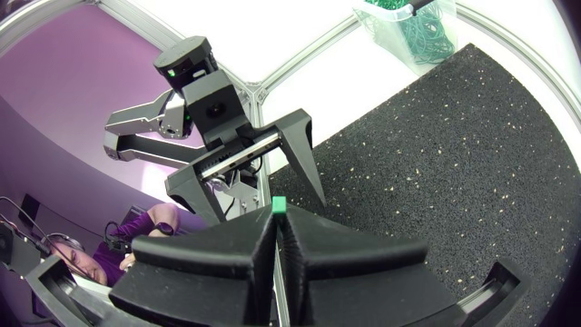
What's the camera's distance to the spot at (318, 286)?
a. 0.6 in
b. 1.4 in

b. 1.4 in

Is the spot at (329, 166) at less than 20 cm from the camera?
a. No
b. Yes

a. No

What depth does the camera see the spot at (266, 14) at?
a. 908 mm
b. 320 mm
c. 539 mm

c. 539 mm

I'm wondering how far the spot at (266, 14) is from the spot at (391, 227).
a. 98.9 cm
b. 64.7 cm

b. 64.7 cm

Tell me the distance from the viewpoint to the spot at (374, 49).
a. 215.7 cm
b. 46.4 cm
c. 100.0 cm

b. 46.4 cm

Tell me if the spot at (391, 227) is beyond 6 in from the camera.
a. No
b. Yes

b. Yes

